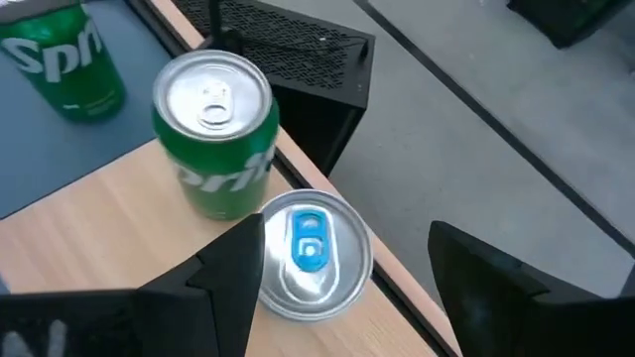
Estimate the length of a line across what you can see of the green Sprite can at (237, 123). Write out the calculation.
Real size ≈ 5.8 cm
Opposite edges: (169, 156), (276, 105)
Apparent size = √((276 - 169)² + (156 - 105)²) = 119 px
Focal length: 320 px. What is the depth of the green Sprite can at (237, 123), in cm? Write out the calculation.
Distance = focal length × real size / apparent size = 320 × 5.8 / 119 = 15.6 cm
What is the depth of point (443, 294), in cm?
9.4
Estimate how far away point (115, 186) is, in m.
0.243
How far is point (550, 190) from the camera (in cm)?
142.2
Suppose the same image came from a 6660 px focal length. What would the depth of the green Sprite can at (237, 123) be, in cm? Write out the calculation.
Distance = focal length × real size / apparent size = 6660 × 5.8 / 119 = 324.6 cm
